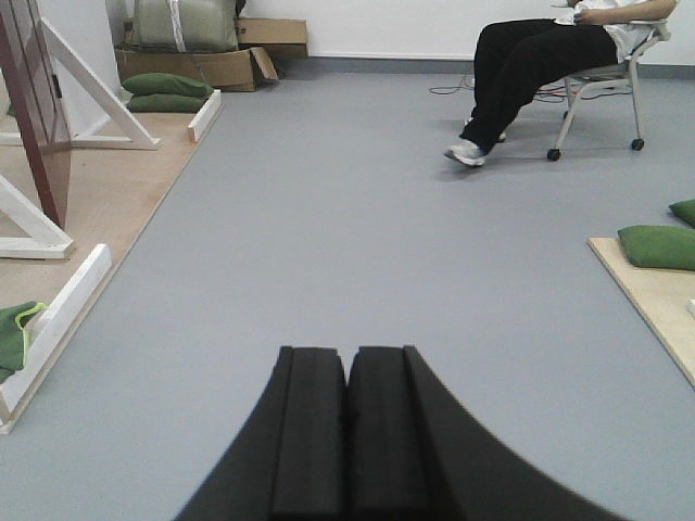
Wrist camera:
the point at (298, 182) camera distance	237.9 centimetres.
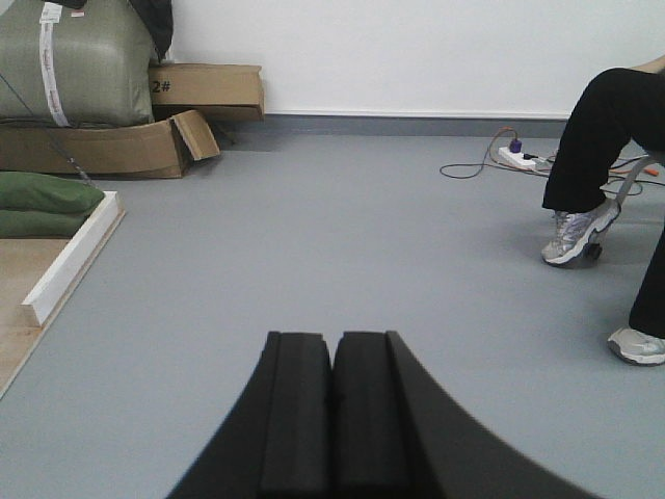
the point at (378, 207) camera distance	210.3 centimetres.
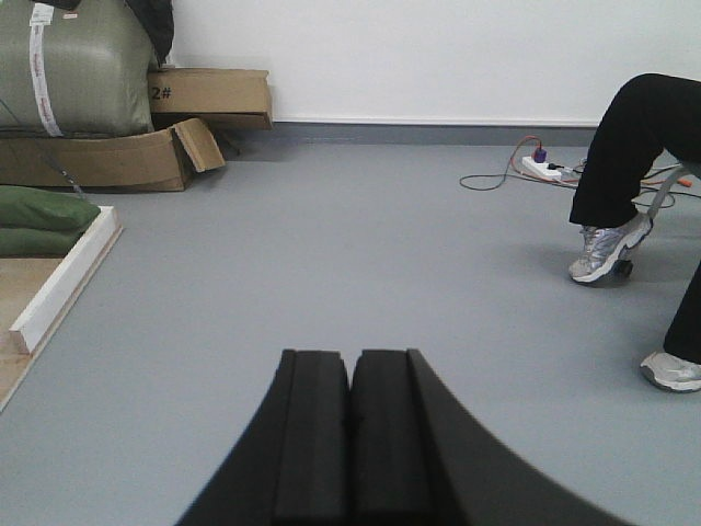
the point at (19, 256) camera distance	176.6 centimetres.
